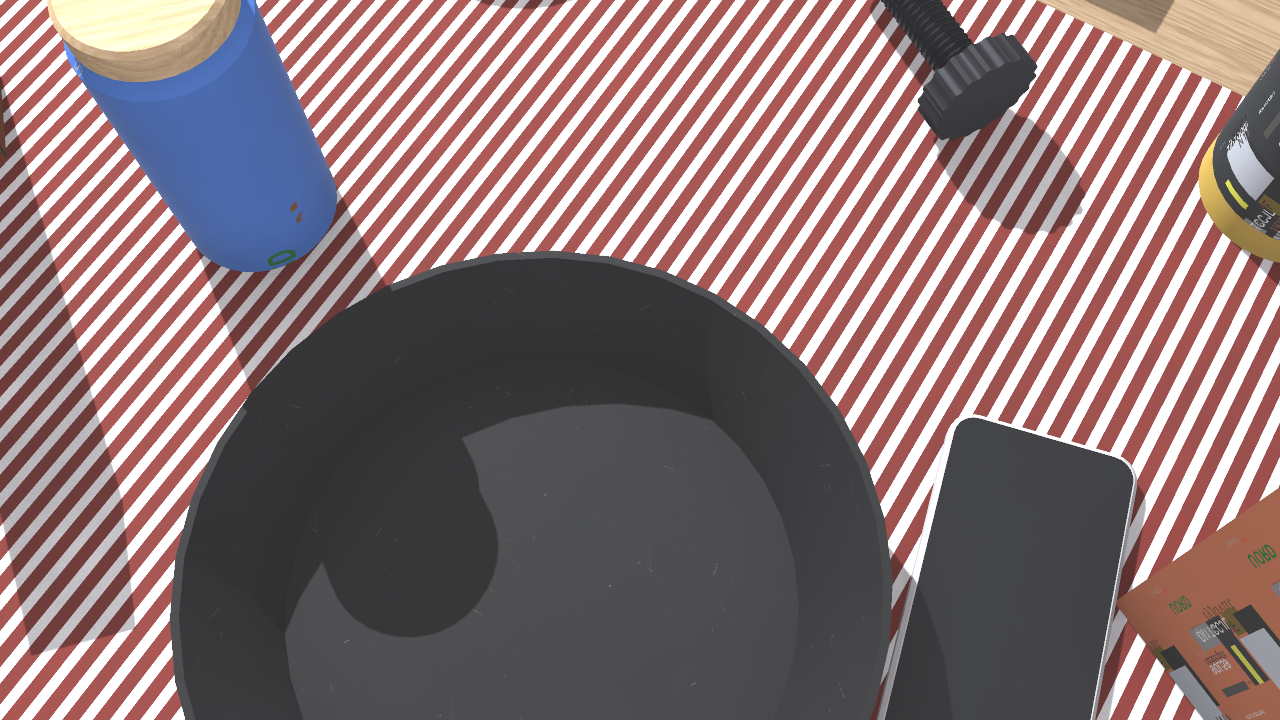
distance from camera to the surface at (260, 141) (cm)	45
camera depth of the surface at (509, 527) (cm)	48
camera range to the surface at (903, 584) (cm)	47
camera-to-surface at (1274, 248) distance (cm)	51
the surface at (903, 584) to the surface at (1274, 248) straight line (cm)	21
the surface at (496, 450) camera range (cm)	49
